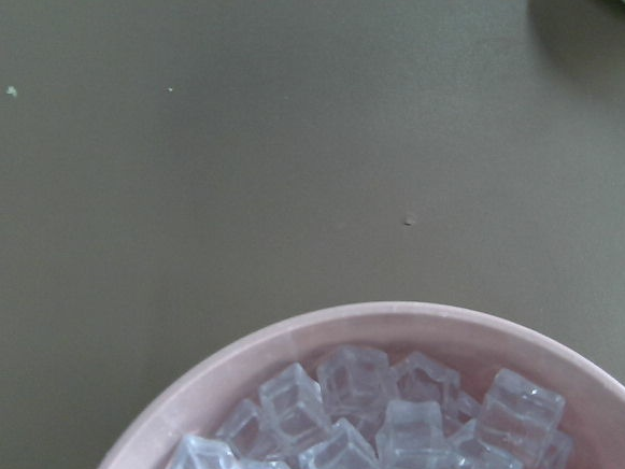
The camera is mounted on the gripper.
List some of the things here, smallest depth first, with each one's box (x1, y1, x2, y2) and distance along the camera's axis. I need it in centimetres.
1. clear plastic ice cube: [216, 399, 283, 460], 18.7 cm
2. clear plastic ice cube: [259, 364, 331, 457], 18.8 cm
3. clear plastic ice cube: [316, 345, 397, 441], 19.1 cm
4. clear plastic ice cube: [457, 390, 481, 424], 19.8 cm
5. clear plastic ice cube: [392, 352, 460, 421], 19.8 cm

